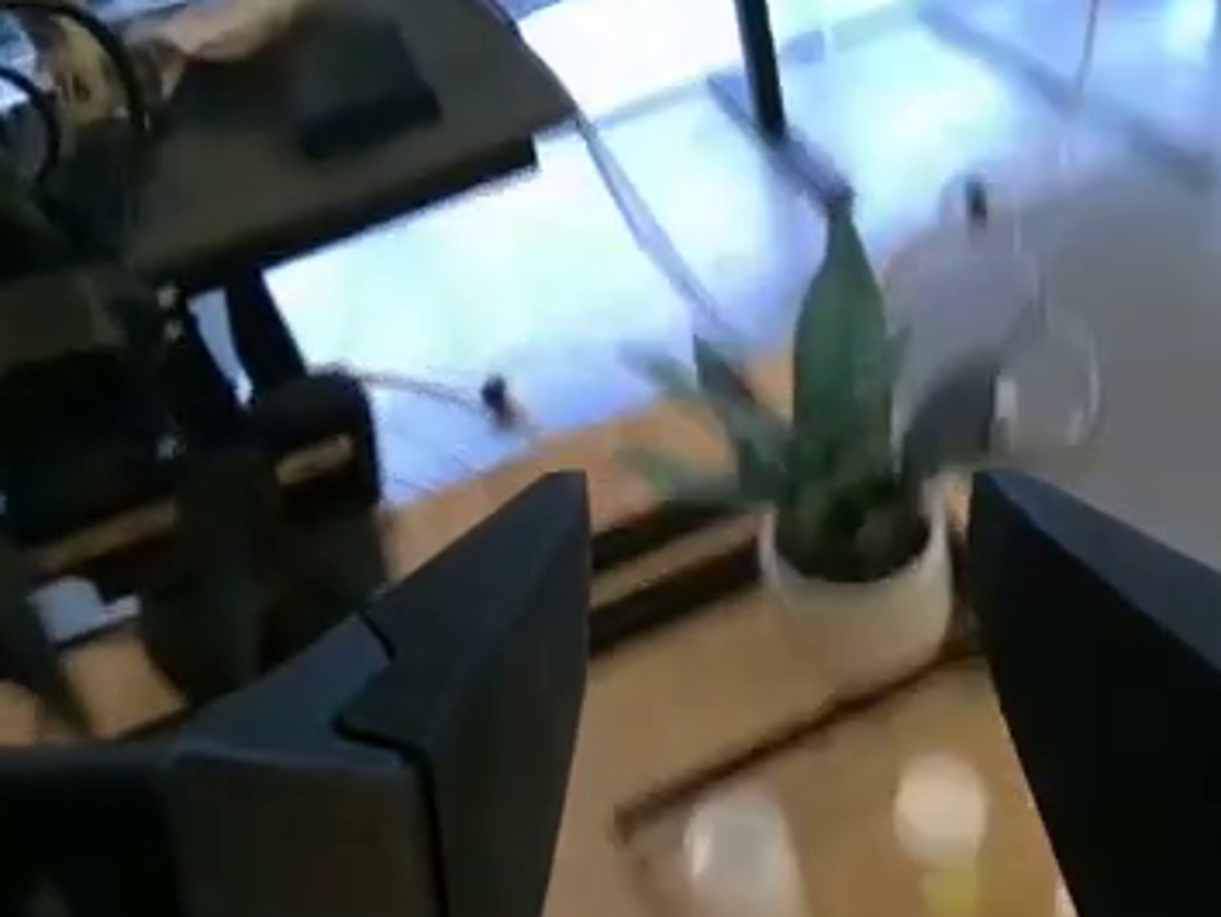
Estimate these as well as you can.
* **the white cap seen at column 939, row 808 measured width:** 4 centimetres.
